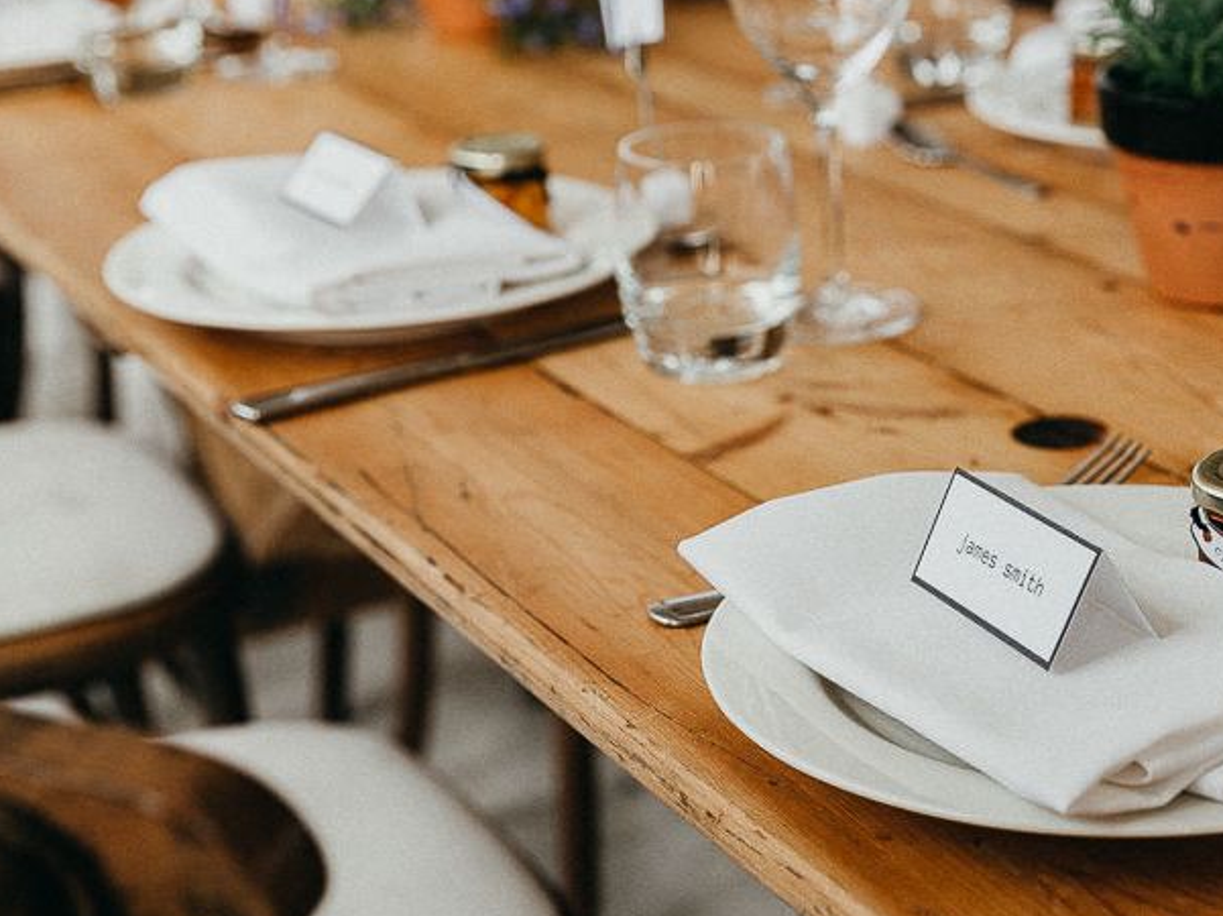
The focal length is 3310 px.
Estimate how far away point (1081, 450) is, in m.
1.247
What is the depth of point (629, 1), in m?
1.594
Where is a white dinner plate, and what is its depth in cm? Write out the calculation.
Position in the image: (233, 306)
Opposite edges: (119, 298), (611, 261)
Apparent span = sqrt((611 - 119)^2 + (298 - 261)^2) = 493 px
True span: about 21.2 cm
Distance from the camera = focal length * true span / apparent span = 3310 * 21.2 / 493 = 142.3 cm
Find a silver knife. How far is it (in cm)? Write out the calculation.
Position in the image: (414, 375)
Opposite edges: (230, 416), (625, 326)
Apparent span = sqrt((625 - 230)^2 + (416 - 326)^2) = 405 px
True span: about 16.4 cm
Distance from the camera = focal length * true span / apparent span = 3310 * 16.4 / 405 = 134.0 cm
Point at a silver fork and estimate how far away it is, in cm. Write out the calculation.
Position in the image: (1083, 471)
Opposite edges: (652, 617), (1148, 450)
Apparent span = sqrt((1148 - 652)^2 + (617 - 450)^2) = 523 px
True span: about 19.2 cm
Distance from the camera = focal length * true span / apparent span = 3310 * 19.2 / 523 = 121.5 cm
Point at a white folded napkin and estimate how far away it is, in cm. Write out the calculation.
Position in the image: (363, 253)
Opposite edges: (143, 212), (578, 265)
Apparent span = sqrt((578 - 143)^2 + (265 - 212)^2) = 438 px
True span: about 18.6 cm
Distance from the camera = focal length * true span / apparent span = 3310 * 18.6 / 438 = 140.6 cm
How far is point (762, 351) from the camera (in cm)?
134.9
